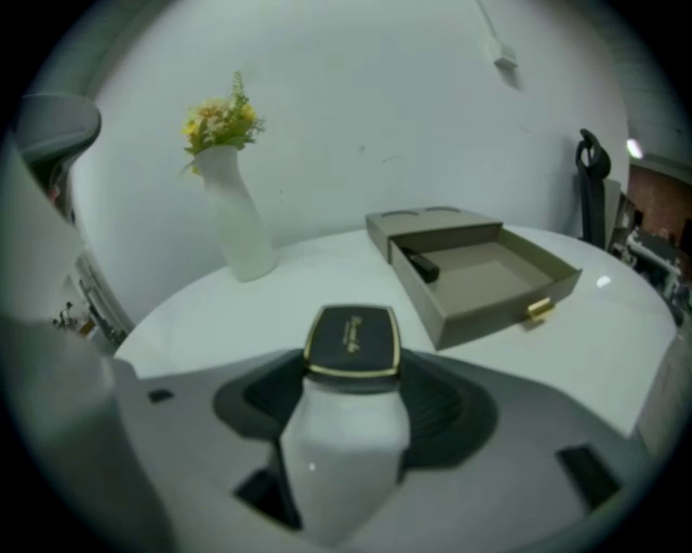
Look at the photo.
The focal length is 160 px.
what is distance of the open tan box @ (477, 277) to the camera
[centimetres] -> 19.4 centimetres.
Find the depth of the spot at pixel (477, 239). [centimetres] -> 25.4 centimetres.
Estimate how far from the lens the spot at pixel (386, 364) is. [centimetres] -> 8.9 centimetres.
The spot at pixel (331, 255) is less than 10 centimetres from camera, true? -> No.
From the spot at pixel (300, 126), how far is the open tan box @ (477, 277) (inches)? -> 20.3 inches.
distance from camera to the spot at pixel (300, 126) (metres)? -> 0.332 metres.
